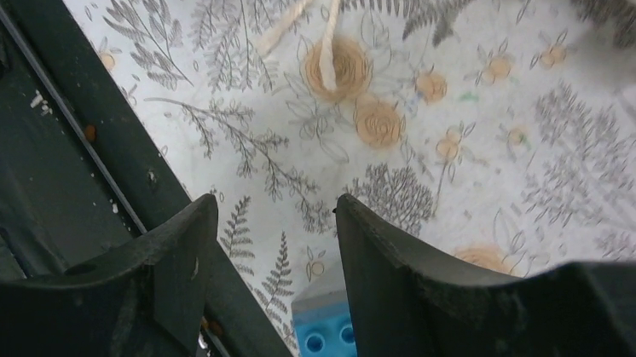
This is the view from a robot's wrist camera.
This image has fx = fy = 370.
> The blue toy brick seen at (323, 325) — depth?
168 millimetres
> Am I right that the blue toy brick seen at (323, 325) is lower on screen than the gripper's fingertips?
yes
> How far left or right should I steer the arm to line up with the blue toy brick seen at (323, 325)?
22 millimetres to the right
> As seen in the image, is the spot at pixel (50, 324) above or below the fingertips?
below
